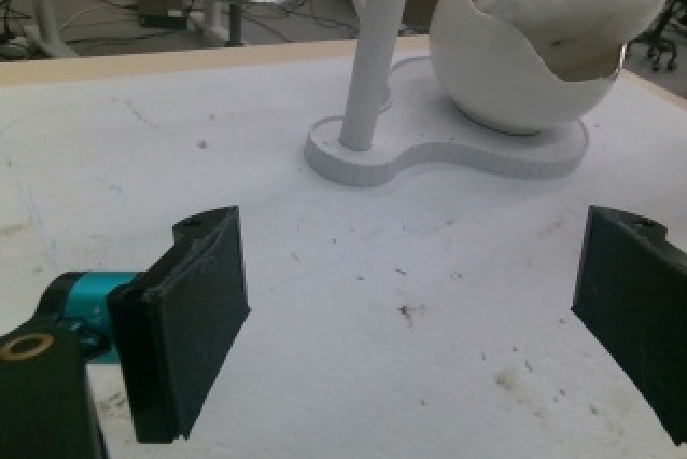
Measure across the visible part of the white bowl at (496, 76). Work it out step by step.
Real size ≈ 12.3 cm
Edge pixels: (431, 26), (594, 105)
Apparent size = √((594 - 431)² + (105 - 26)²) = 181 px
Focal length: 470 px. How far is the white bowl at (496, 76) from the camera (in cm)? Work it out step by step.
Depth = focal length · real size / apparent size = 470 · 12.3 / 181 = 31.9 cm
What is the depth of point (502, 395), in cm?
19.0
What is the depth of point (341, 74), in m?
0.39
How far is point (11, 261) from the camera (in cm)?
18.6
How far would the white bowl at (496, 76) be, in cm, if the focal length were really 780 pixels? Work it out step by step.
Depth = focal length · real size / apparent size = 780 · 12.3 / 181 = 53.0 cm
